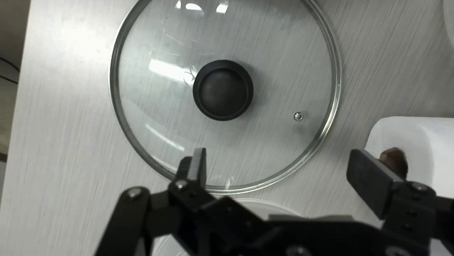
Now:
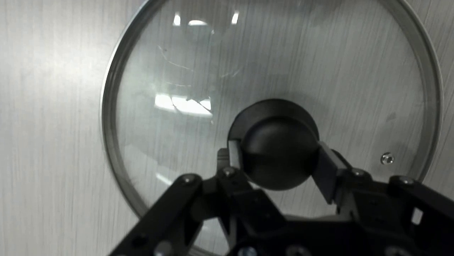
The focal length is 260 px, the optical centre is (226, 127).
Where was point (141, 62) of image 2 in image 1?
[148, 22]
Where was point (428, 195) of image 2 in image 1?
on the gripper
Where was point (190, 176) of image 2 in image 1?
on the gripper
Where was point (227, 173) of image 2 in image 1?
on the gripper
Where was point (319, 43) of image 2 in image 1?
[273, 31]
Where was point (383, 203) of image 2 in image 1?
on the gripper
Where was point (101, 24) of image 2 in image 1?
out of view
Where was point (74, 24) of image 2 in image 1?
out of view
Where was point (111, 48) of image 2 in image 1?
[129, 9]
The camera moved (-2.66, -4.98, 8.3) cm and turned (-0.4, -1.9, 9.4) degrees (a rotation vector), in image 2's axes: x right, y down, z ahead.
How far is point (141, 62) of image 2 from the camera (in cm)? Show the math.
In image 1: (148, 22)
Lens distortion: small
With the camera's turn undone = (148, 22) rotated by (0.4, 1.9, -9.4) degrees = (141, 34)
Shift in y = 34 - 62 = -28 px
Pixels from centre = 34 - 127 = -93 px
Depth = (focal length * move down - pixels from centre * move ahead) / shift = (260 * (-4.98) - (-93) * 8.3) / (-28) = (-1294.8 - (-771.9)) / (-28) = -522.9 / (-28) = 18.7 cm
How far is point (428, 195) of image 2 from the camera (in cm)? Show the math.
In image 1: it moves with the camera, so can't triangulate
Depth ~ 10.9 cm
